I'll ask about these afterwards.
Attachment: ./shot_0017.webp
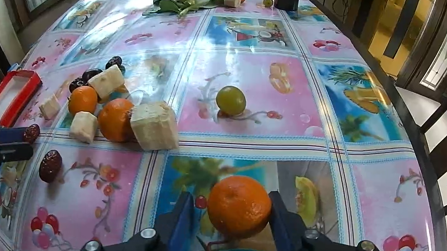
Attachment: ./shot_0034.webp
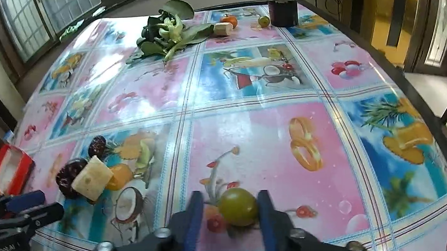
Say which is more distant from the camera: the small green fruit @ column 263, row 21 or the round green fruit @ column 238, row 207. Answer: small green fruit
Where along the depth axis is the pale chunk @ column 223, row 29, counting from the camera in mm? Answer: 298
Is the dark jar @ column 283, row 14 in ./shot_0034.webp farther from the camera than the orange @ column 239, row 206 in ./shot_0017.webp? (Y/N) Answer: Y.
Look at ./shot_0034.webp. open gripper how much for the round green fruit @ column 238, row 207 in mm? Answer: 23
